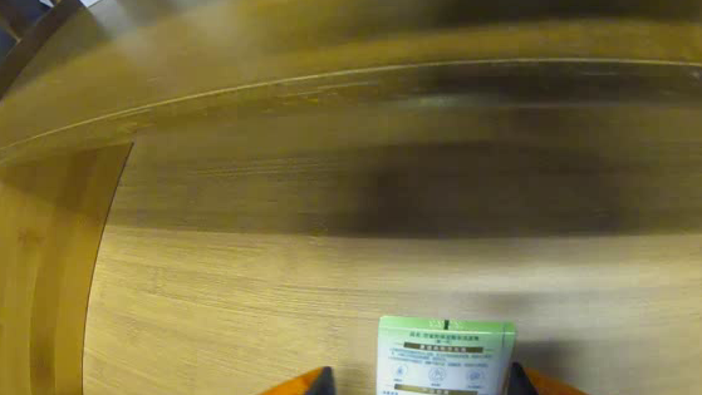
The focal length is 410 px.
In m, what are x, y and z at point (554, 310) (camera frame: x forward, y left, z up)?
(0.152, -0.084, -0.055)

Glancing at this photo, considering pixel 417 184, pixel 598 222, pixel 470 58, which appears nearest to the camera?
pixel 470 58

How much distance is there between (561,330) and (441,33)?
0.467 feet

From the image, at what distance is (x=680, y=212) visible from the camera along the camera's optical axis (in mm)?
150

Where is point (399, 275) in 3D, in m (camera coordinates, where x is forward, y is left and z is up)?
(0.181, -0.021, -0.040)

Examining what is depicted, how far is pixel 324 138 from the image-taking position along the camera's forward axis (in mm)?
229

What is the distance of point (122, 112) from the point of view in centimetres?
10.4

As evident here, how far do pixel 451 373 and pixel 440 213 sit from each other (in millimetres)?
84

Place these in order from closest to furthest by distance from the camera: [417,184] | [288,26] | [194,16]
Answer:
[288,26]
[194,16]
[417,184]

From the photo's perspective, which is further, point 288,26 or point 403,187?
point 403,187

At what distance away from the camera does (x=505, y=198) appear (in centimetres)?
18.2

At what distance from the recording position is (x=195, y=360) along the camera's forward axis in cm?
19.2

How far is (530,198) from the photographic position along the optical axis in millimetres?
178

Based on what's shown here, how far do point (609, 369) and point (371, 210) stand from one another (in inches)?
5.49

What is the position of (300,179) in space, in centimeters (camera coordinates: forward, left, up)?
(22.2, 2.7, 1.1)

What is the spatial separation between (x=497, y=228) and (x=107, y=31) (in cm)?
21.6

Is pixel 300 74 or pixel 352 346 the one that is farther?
pixel 352 346

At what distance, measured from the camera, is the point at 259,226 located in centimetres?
21.6

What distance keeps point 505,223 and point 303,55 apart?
0.131 meters

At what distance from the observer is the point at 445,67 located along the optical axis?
0.073m

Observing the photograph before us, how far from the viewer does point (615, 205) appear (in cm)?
16.3

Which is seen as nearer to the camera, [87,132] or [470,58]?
[470,58]

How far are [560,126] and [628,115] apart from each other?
0.041 metres
